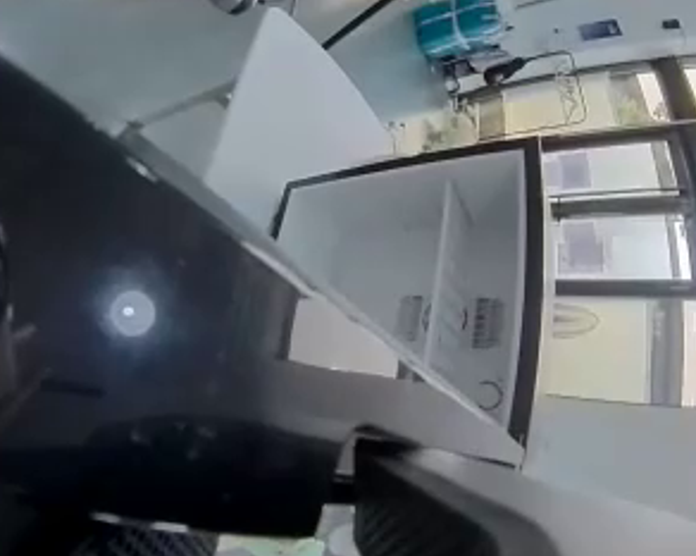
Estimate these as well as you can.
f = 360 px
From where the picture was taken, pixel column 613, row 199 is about 321cm away.
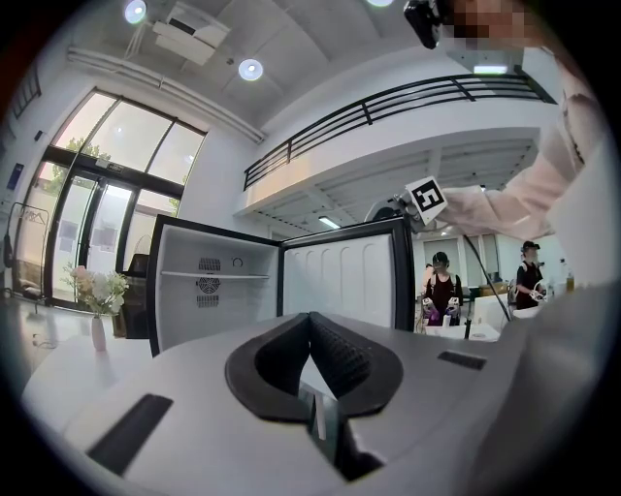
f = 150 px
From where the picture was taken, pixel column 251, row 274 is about 64cm away.
